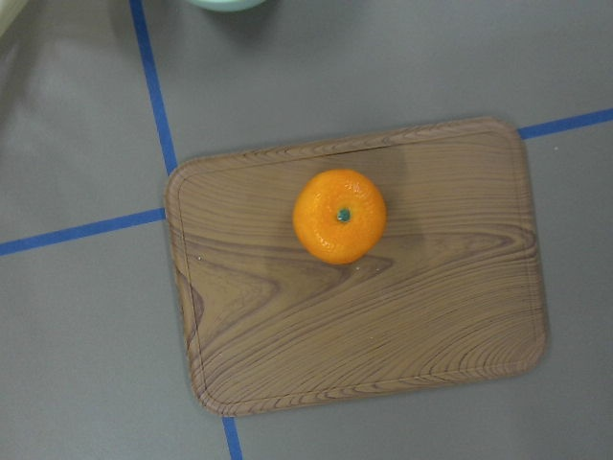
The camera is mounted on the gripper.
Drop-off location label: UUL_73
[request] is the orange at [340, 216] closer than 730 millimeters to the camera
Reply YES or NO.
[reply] YES
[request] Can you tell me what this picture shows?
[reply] An orange citrus fruit sits on a wood-patterned tray, which rests on a grey surface marked with blue lines.
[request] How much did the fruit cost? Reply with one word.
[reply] Unknown
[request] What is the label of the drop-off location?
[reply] It is UUL_73.
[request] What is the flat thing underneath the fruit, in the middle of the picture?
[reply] It is a rectangular tray with a wood-grain pattern.
